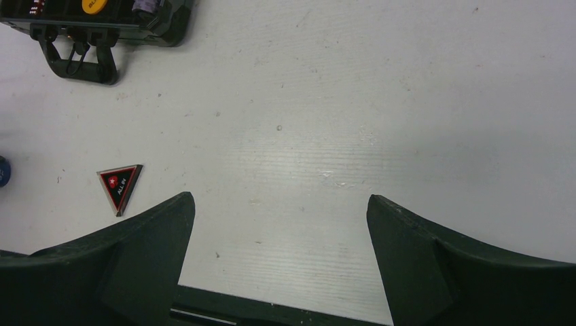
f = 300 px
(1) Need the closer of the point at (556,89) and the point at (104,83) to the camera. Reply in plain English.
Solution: The point at (556,89).
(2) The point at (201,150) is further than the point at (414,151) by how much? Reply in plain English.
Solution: The point at (201,150) is 7.6 centimetres farther back.
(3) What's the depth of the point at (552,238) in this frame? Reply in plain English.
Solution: Roughly 22.3 centimetres.
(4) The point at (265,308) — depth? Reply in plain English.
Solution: The point at (265,308) sits about 29.1 centimetres away.
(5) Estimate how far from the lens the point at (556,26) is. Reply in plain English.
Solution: The depth is 23.9 centimetres.
